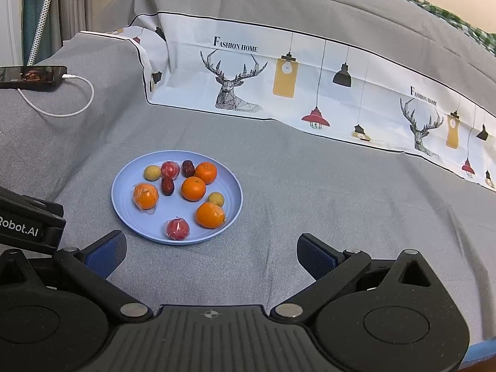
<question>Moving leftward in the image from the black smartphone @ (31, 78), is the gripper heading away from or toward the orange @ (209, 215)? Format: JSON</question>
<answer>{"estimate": "away from"}</answer>
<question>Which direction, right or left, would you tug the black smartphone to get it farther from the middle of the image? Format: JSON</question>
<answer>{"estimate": "left"}</answer>
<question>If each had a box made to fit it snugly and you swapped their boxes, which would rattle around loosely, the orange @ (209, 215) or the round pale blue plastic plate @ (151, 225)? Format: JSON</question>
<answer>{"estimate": "the orange"}</answer>
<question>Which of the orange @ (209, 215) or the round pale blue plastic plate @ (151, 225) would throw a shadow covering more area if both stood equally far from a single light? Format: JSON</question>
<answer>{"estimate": "the round pale blue plastic plate"}</answer>
